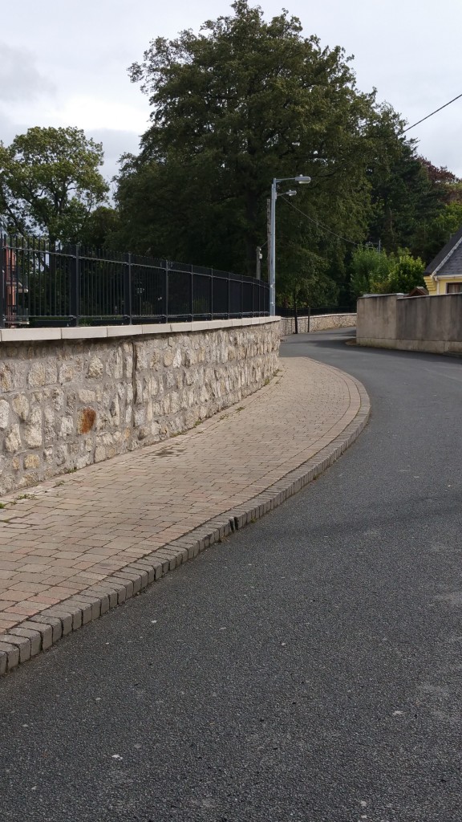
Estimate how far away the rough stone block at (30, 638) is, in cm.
419.1
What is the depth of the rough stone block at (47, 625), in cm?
435.9
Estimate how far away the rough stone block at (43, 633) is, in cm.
427.7
